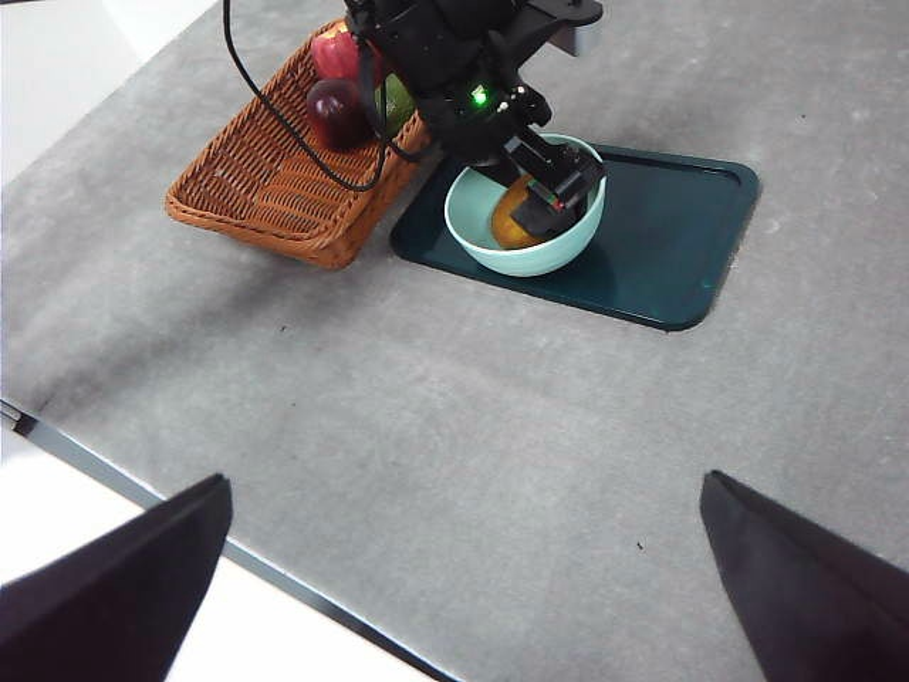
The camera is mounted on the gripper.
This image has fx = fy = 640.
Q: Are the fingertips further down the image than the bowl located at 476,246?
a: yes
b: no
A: a: yes
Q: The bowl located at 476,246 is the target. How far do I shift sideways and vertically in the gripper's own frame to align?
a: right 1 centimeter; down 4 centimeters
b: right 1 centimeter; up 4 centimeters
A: a: right 1 centimeter; down 4 centimeters
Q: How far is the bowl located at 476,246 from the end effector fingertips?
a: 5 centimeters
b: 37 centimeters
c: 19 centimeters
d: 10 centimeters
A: b: 37 centimeters
